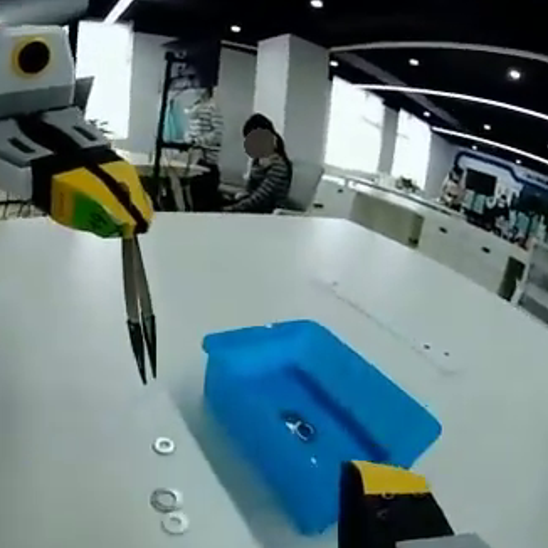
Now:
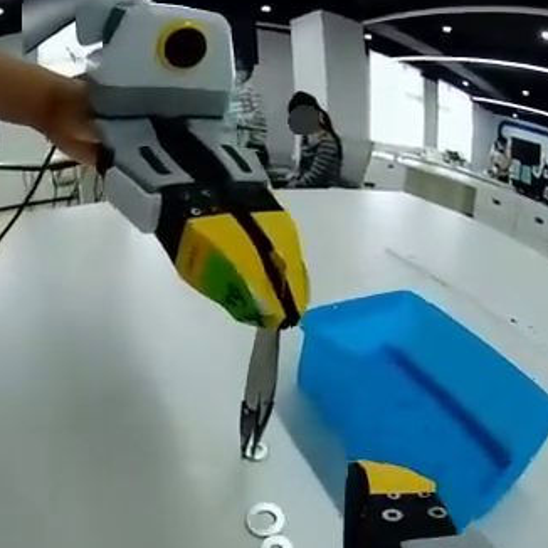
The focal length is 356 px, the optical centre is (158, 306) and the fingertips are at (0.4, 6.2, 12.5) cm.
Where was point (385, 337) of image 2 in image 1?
[287, 359]
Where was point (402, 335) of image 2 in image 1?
[302, 358]
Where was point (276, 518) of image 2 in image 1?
[175, 497]
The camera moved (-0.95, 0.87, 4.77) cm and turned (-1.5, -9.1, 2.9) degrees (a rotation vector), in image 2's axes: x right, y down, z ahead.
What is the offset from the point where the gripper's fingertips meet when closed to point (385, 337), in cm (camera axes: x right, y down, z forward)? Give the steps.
In image 1: (287, 359)
Lens distortion: too large to triangulate
Depth ≈ 24.3 cm
Right of the camera ≈ 18.3 cm
Down from the camera ≈ 2.5 cm
From the fingertips = (right, down, depth) − fingertips = (18.3, 2.5, 24.3) − (0.4, 6.2, 12.5) = (17.9, -3.7, 11.8) cm
Between the fingers? no
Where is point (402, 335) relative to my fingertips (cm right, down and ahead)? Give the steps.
In image 1: (302, 358)
Lens distortion: too large to triangulate
Depth ≈ 23.8 cm
Right of the camera ≈ 19.8 cm
Down from the camera ≈ 2.4 cm
From the fingertips = (right, down, depth) − fingertips = (19.8, 2.4, 23.8) − (0.4, 6.2, 12.5) = (19.4, -3.8, 11.3) cm
Between the fingers? no
